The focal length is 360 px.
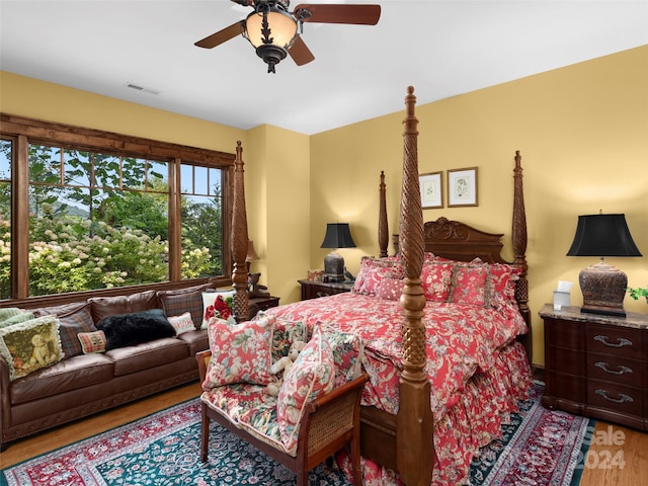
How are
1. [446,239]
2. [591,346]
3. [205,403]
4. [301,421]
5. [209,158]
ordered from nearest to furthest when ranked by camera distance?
[301,421]
[205,403]
[591,346]
[446,239]
[209,158]

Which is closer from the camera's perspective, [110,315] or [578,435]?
[578,435]

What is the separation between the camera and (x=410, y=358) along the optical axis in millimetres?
1955

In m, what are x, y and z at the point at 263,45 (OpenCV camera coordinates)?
(-0.31, -1.02, 1.88)

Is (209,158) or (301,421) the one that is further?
(209,158)

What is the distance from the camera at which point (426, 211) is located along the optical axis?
4.20 m

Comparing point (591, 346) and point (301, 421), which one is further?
point (591, 346)

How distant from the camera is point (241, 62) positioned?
10.4ft

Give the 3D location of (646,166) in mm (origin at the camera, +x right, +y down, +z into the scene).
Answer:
(2575, -610, 2912)

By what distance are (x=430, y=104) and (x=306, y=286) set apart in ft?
8.81

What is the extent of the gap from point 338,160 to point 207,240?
2.09m

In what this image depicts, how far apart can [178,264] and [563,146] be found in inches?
168

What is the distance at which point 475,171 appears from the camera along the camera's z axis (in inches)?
150

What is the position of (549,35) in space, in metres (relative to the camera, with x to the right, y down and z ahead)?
(1.71, -1.57, 2.77)

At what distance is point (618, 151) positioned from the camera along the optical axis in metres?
3.04

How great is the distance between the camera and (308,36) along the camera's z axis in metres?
2.77

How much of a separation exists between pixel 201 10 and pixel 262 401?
2.55 metres

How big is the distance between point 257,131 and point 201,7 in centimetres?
258

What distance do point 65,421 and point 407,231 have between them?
2.89 metres

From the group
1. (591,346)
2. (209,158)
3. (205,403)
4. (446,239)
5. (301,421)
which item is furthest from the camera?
(209,158)

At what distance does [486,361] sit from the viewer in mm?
2510

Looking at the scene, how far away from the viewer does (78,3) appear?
93.6 inches

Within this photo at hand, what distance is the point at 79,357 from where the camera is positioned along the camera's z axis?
3021 millimetres
